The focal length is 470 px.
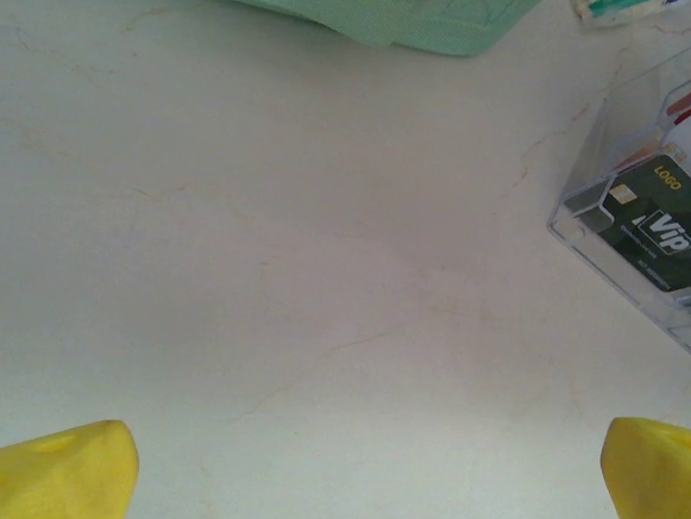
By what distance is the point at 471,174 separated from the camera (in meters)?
0.229

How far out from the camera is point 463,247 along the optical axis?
0.222m

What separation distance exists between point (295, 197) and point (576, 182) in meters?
0.152

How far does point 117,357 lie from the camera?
0.166 meters

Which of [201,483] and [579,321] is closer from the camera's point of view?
[201,483]

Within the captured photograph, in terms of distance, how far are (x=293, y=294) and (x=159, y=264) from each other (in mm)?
52

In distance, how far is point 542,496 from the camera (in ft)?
0.713

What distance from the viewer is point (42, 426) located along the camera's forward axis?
15.5 cm

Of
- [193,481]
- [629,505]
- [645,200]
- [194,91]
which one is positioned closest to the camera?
[629,505]

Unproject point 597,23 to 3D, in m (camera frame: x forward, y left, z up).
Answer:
(0.269, -0.147, 0.138)

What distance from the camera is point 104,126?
0.576ft

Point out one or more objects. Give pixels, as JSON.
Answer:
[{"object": "clear tray", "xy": [573, 217]}]

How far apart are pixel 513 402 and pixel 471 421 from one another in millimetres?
25

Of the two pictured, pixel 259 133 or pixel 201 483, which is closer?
pixel 201 483

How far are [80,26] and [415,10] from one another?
12.4cm

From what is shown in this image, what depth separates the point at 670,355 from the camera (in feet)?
0.853

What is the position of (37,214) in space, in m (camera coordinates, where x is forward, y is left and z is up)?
(0.164, 0.107, 0.015)

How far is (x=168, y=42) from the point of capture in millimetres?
188
